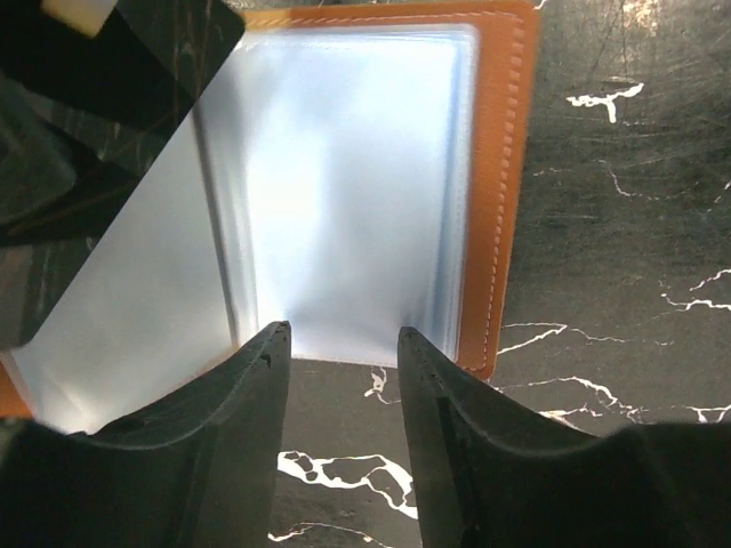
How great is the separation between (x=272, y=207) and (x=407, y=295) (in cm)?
4.8

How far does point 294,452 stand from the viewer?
19.1 cm

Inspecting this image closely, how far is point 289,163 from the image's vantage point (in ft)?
0.46

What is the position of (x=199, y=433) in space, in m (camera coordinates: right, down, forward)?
(-0.023, 0.022, 0.068)

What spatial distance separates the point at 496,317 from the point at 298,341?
0.07 m

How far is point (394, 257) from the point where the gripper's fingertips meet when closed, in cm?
2.9

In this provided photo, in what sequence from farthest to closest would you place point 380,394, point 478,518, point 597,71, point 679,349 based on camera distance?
point 380,394 > point 679,349 > point 597,71 > point 478,518

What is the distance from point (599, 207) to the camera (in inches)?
5.11

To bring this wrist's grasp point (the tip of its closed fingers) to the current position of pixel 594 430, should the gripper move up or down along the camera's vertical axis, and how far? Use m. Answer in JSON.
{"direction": "down", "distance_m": 0.031}

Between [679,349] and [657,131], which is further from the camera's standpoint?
[679,349]

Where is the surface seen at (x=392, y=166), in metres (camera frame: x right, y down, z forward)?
(0.007, -0.029, 0.135)

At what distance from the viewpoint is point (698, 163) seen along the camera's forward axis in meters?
0.12

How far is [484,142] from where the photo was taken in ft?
0.42

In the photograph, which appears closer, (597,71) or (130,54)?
(130,54)

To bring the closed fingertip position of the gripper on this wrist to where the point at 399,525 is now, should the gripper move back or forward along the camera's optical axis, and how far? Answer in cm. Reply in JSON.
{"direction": "forward", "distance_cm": 4.7}

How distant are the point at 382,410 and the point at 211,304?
69 millimetres

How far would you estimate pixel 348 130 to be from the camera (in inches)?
5.24

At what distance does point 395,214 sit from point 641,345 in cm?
8.0

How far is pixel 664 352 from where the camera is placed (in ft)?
0.47

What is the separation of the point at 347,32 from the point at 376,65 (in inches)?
0.42

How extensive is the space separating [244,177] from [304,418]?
0.09 m

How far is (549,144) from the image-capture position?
12.6cm

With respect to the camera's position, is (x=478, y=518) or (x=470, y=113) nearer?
(x=478, y=518)

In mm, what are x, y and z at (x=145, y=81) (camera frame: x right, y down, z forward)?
(-36, -32, 80)

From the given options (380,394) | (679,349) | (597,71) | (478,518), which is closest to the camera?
(478,518)

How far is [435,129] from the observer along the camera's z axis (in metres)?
0.13

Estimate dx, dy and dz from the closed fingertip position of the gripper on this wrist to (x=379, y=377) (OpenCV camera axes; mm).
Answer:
(12, 16, 18)
